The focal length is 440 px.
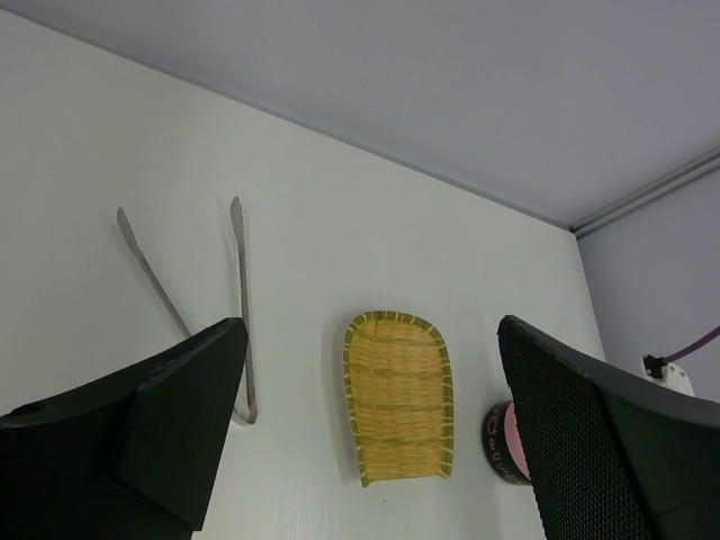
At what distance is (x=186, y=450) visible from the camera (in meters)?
0.10

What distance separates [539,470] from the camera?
0.11 metres

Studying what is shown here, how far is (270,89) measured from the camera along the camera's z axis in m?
0.66

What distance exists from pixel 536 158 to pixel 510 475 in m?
0.55

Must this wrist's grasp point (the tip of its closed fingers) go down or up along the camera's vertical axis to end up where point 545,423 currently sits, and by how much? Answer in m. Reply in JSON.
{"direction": "down", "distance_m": 0.019}

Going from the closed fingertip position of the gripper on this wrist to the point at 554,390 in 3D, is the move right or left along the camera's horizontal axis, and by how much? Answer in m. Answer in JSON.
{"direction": "right", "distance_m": 0.044}

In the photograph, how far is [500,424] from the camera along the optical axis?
0.61m

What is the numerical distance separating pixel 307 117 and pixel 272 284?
301 millimetres

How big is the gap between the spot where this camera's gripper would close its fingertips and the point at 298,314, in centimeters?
42.7

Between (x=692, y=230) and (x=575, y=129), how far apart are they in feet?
1.05

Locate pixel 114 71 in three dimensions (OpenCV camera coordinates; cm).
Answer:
(-32.9, -26.1, 56.9)

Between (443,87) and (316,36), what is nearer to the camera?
(316,36)

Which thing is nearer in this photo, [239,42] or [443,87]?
[239,42]

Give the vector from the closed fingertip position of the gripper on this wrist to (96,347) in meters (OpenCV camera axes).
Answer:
(-0.271, 0.057, 0.287)

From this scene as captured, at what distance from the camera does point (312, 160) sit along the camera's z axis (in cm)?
68.3

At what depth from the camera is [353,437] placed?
537 millimetres

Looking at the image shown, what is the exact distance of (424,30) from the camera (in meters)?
0.58

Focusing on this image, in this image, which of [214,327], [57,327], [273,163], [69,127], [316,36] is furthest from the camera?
[273,163]

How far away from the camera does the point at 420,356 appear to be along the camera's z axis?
2.027 ft

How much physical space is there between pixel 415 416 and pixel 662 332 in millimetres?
571

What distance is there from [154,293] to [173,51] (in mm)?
346

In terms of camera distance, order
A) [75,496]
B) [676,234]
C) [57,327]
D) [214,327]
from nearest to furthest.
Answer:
1. [75,496]
2. [214,327]
3. [57,327]
4. [676,234]

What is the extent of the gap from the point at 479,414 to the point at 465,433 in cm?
4.3

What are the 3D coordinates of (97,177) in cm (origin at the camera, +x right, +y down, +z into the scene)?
(-31.0, -10.8, 50.3)

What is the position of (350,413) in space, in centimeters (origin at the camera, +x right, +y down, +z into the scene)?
(-1.8, 16.6, 51.0)

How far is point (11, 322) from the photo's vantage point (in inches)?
16.11

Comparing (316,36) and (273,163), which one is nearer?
(316,36)
